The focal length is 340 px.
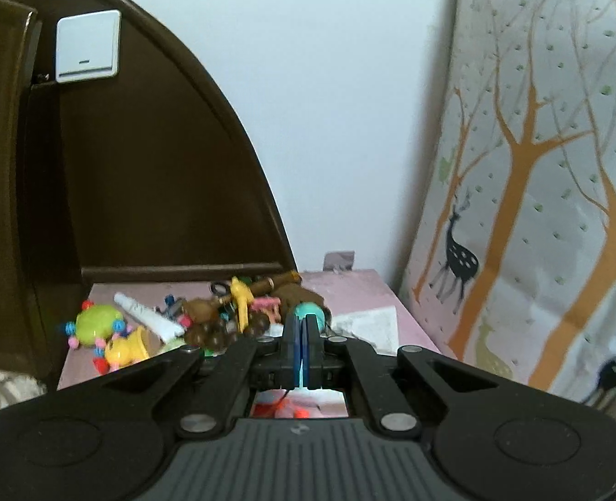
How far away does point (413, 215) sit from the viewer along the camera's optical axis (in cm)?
59.5

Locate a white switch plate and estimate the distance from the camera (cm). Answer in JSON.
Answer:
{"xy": [89, 47], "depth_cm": 28.6}

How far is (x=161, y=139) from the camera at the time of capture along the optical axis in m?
0.383

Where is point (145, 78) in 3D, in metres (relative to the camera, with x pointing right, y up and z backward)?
(-0.193, 0.204, -0.338)

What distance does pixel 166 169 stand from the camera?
404 mm

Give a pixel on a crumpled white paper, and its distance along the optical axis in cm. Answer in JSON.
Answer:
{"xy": [368, 322], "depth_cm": 41.5}

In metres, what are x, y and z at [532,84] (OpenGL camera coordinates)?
(0.224, 0.161, -0.257)

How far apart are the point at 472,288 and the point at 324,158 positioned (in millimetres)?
277

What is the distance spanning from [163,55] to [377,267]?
1.621ft

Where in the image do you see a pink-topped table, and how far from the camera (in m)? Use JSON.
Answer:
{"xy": [361, 287], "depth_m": 0.558}

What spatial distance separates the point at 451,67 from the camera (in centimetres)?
43.5

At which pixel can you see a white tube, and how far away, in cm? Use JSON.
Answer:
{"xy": [147, 316], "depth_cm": 37.9}

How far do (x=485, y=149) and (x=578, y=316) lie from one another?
0.682ft

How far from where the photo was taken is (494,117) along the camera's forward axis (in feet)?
1.042

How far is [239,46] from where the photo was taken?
14.83 inches

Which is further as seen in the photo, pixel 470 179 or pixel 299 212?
pixel 299 212

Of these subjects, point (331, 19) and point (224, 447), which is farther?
point (331, 19)

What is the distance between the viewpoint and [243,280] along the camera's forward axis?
491 mm

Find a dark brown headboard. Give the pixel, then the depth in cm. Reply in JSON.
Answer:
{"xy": [142, 155], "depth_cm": 38.5}

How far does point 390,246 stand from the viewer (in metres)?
0.613

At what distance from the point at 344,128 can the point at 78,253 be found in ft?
1.421
